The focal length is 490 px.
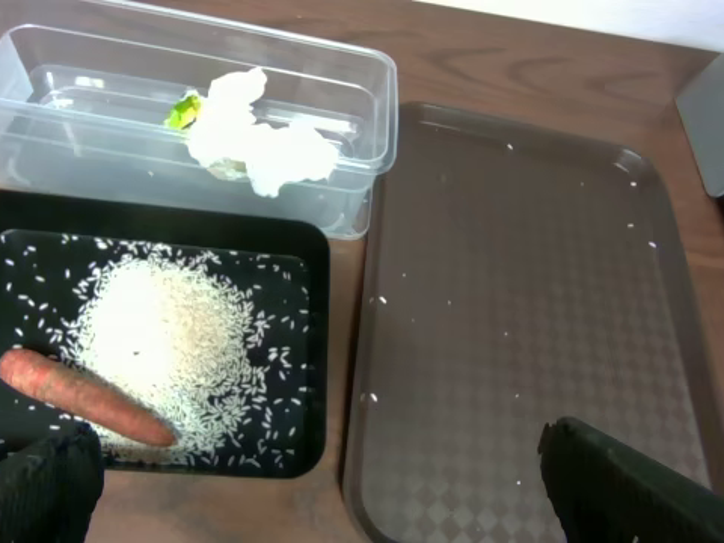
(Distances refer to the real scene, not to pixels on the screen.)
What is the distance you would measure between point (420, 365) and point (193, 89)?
1.013 feet

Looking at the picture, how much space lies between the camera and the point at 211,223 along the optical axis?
1.223 ft

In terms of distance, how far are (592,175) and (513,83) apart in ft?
0.460

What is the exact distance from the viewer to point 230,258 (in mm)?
393

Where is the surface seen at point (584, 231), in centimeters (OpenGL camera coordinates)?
(21.2, 3.8, -48.9)

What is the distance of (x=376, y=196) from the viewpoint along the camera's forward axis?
45.3 centimetres

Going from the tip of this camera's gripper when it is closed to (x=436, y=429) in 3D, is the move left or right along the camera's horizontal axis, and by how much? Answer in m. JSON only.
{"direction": "right", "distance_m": 0.064}

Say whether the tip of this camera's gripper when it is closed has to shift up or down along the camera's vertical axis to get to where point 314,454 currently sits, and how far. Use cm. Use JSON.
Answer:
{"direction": "down", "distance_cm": 8.6}

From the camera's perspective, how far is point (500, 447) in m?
0.372

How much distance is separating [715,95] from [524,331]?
1.221ft

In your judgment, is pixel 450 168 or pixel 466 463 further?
pixel 450 168

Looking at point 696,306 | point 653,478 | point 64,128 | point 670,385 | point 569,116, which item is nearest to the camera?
point 653,478

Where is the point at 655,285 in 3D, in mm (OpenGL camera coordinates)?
(270, -13, -476)

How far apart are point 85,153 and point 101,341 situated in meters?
0.135

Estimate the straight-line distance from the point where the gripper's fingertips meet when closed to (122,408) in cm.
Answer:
26.3

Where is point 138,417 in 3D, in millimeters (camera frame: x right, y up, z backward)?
(-146, -95, -307)

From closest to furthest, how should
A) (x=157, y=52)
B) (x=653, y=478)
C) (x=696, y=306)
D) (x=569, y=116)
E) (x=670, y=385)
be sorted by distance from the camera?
(x=653, y=478), (x=157, y=52), (x=670, y=385), (x=696, y=306), (x=569, y=116)

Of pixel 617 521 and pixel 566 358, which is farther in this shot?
pixel 566 358

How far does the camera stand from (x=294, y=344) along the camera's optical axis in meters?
0.372

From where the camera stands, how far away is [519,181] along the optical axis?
0.501m

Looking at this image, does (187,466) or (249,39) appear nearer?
(187,466)

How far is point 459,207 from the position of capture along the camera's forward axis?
47.0 centimetres

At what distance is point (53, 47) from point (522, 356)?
46.9cm

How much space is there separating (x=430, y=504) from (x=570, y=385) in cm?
15.4

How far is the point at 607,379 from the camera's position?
419mm

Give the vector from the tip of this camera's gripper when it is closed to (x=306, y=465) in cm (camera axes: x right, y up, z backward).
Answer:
(-2.8, -9.5, -22.9)

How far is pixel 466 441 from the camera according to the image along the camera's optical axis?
0.369 meters
